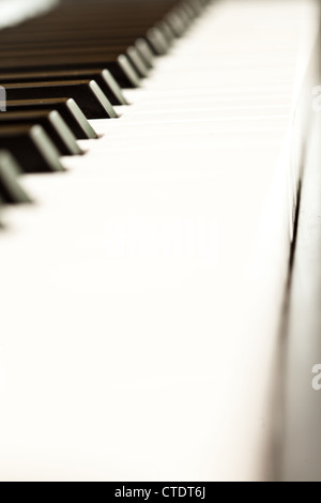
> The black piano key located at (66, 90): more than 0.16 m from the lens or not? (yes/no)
yes
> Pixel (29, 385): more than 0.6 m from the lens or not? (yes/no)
no
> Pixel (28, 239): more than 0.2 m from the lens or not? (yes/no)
yes
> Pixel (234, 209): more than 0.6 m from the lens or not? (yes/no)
no
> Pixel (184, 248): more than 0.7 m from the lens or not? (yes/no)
no
